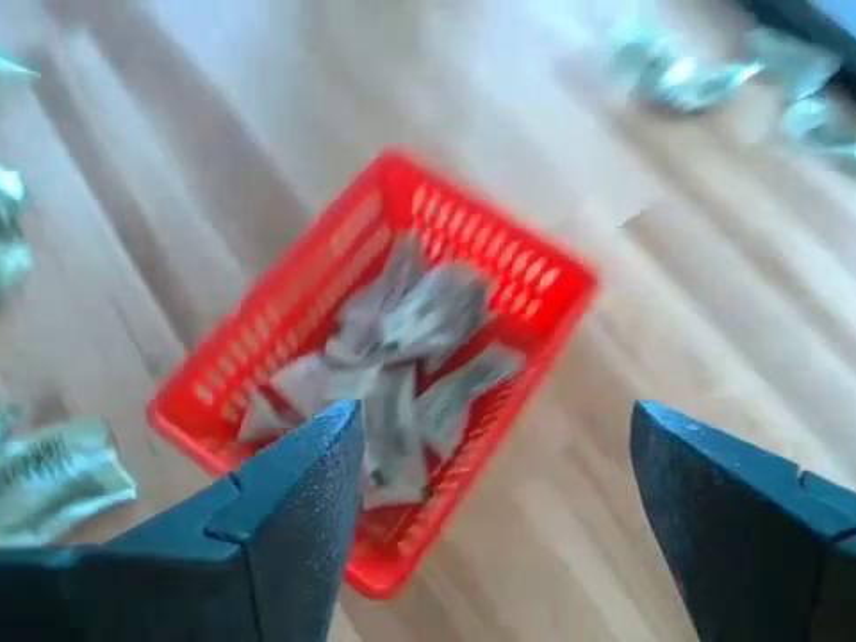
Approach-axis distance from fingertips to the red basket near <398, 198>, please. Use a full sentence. Projected onto the approach axis, the distance from the fingertips to the red basket near <398, 198> comes to 18.3 cm.
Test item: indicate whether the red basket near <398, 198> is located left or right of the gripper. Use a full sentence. Relative to the end effector, the red basket near <398, 198> falls on the left.
